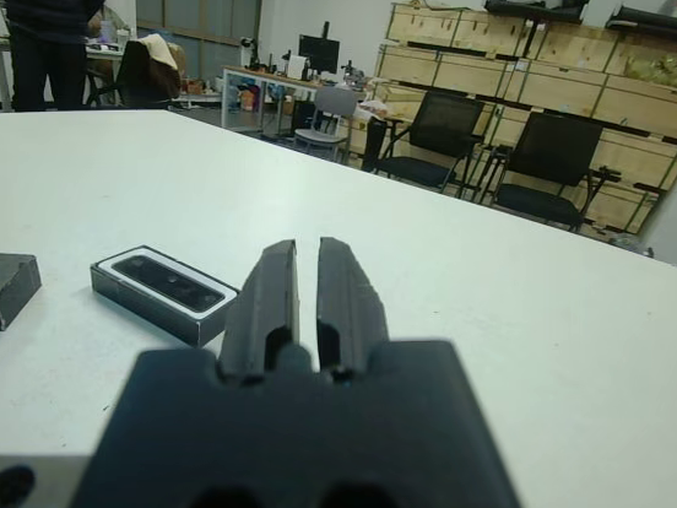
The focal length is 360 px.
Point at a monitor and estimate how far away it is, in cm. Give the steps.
Location: (321, 50)
Endpoints: (298, 51), (338, 56)
Apparent size = √((338 - 298)² + (56 - 51)²) = 40 px
Actual size ≈ 45.0 cm
Distance = focal length · actual size / apparent size = 360 · 45.0 / 40 = 405.0 cm
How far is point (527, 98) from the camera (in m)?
2.448
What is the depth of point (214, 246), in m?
0.368
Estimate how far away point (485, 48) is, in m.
2.558
